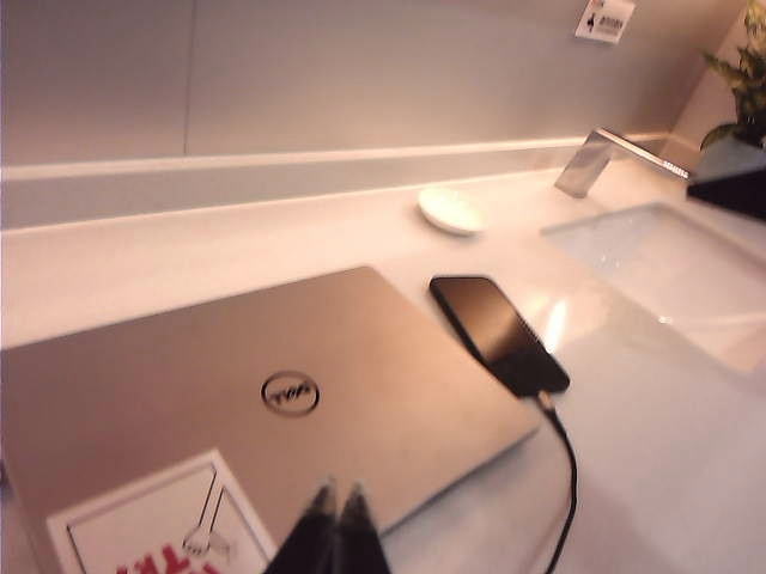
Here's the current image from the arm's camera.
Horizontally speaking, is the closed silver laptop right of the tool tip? No.
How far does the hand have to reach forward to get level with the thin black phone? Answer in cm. 37.2 cm.
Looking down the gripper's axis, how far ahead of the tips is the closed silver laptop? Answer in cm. 21.9 cm.
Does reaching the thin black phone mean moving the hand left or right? Right.
